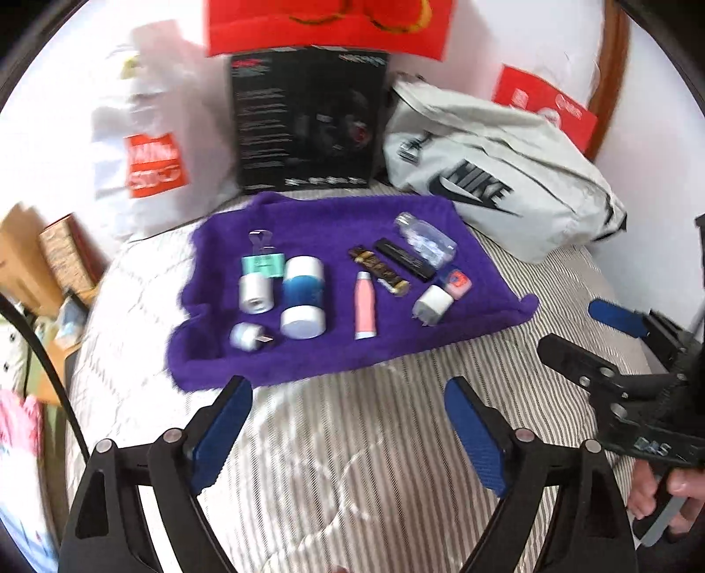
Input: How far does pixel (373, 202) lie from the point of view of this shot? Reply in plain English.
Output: About 34.2 centimeters.
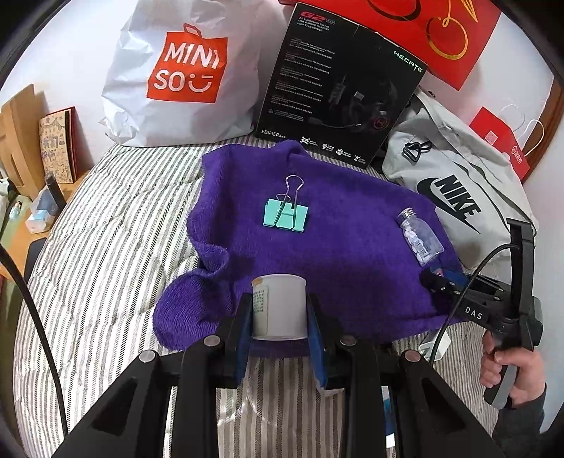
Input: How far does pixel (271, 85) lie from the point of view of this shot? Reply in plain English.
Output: About 24.5 centimeters.
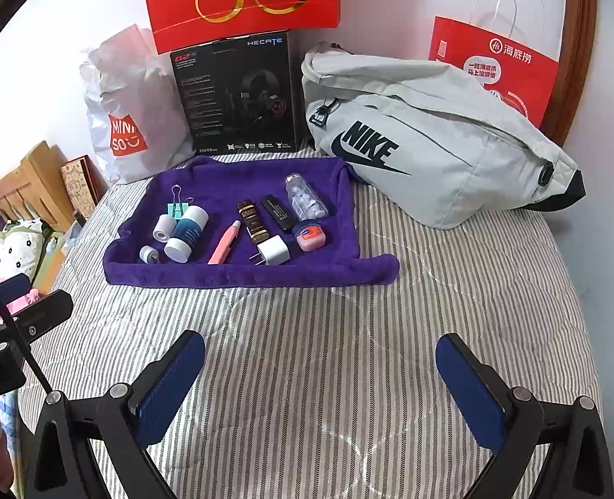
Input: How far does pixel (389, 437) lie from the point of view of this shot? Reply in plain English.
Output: About 19.8 centimeters.
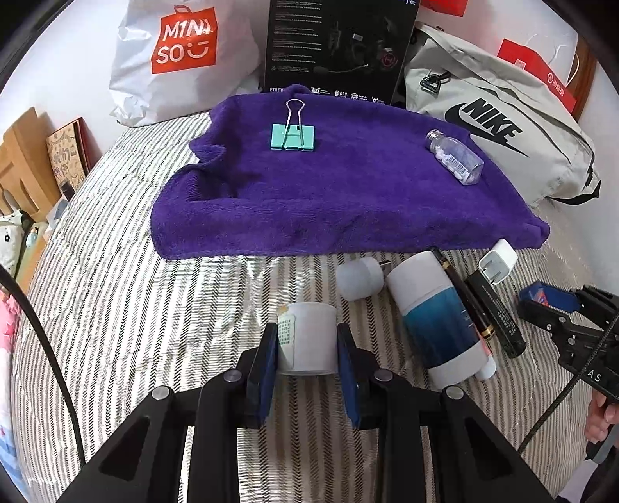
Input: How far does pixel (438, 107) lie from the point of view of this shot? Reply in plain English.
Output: About 29.2 centimeters.
